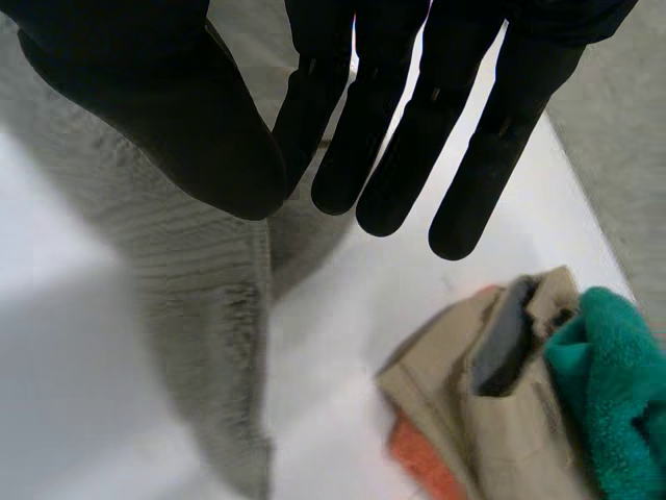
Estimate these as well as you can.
The range from the camera to the spot at pixel 20,353 is 19 centimetres.
distance from the spot at pixel 602,332 to the spot at pixel 20,353 is roughly 30 centimetres
Along the camera's viewing axis, the spot at pixel 482,198 is 12 centimetres out.
